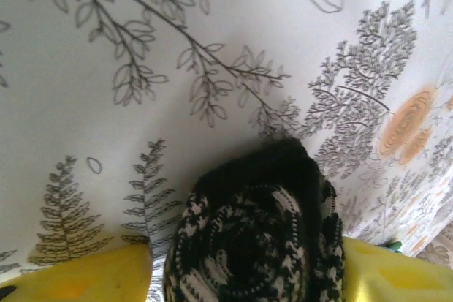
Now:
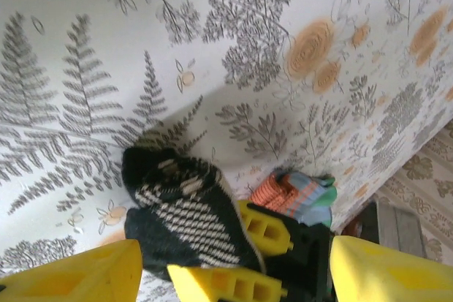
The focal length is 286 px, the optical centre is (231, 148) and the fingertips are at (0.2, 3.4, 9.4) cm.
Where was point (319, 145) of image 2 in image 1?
[391, 214]
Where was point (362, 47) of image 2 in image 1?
out of view
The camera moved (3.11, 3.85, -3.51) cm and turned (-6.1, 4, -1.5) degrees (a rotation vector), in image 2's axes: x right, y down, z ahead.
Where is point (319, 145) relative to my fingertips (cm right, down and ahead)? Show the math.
Same point in image 1: (391, 214)
Lens distortion: small
Corrected for the turn = (391, 214) rotated by (6.1, -4, 1.5) degrees = (362, 185)
Disparity in x = 362 - 319 = 43 px
Pixels from centre = 362 - 231 = 131 px
Depth = (focal length * move right - pixels from centre * move ahead) / disparity = (286 * 3.11 - 131 * (-3.51)) / 43 = (889.46 - (-459.81)) / 43 = 1349.27 / 43 = 31.4 cm
Right of the camera = (x - centre x) * depth / focal length = (319 - 231) * 31.4 / 286 = 9.7 cm
Down from the camera = (y - centre y) * depth / focal length = (145 - 148) * 31.4 / 286 = -0.3 cm
From the fingertips = (right, down, depth) - fingertips = (9.7, -0.3, 31.4) - (0.2, 3.4, 9.4) = (9.5, -3.7, 22.0) cm
Between the fingers? no
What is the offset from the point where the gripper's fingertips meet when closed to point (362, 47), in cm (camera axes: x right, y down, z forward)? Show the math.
Same point in image 1: out of view, so can't triangulate
Depth ~ 22.8 cm
Right of the camera ~ 10.6 cm
Down from the camera ~ -8.1 cm
From the fingertips = (right, down, depth) - fingertips = (10.6, -8.1, 22.8) - (0.2, 3.4, 9.4) = (10.4, -11.5, 13.4) cm
Between the fingers? no
